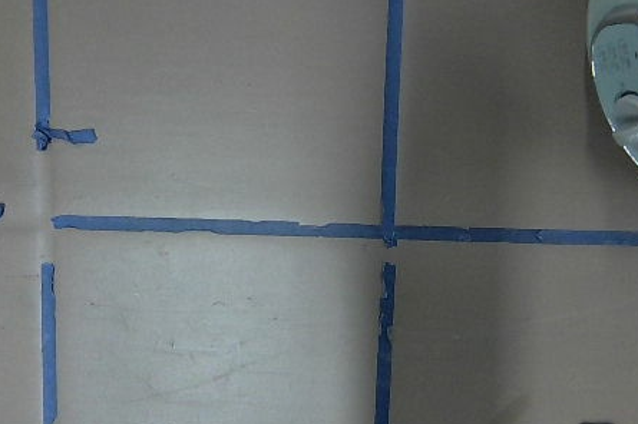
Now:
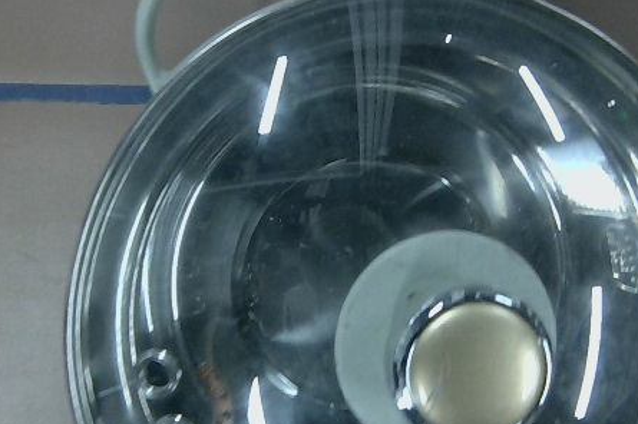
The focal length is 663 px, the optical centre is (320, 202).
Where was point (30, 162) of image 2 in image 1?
out of view
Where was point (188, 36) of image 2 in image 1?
out of view
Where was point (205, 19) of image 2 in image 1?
out of view
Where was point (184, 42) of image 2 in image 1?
out of view
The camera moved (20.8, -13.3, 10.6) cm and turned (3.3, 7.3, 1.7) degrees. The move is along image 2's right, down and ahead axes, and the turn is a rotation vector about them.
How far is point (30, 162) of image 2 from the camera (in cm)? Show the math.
Same point in image 1: out of view, so can't triangulate
Depth by eye ≈ 34.7 cm
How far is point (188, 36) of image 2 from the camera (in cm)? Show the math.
Same point in image 1: out of view, so can't triangulate
Depth by eye ≈ 35.1 cm
